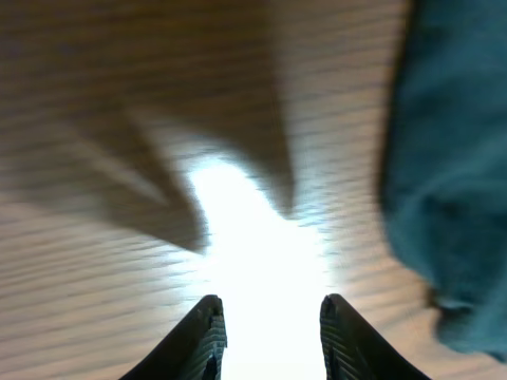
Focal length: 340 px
How far ahead of the fingertips is the shirt at x=491, y=168, measured along the gripper's pointing direction?

approximately 1.1 in

